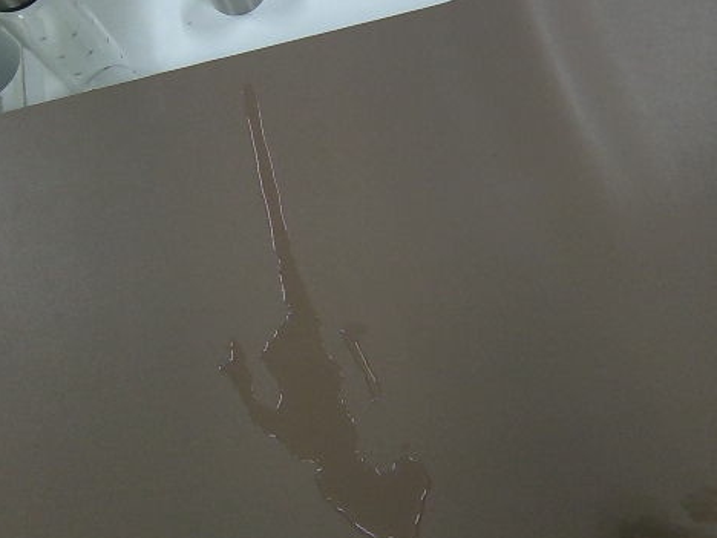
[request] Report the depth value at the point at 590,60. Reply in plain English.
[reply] Close to 50.0 cm.
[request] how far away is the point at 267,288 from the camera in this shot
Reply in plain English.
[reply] 48.9 cm, roughly.
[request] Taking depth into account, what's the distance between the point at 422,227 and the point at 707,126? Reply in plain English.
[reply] Somewhere around 20.9 cm.
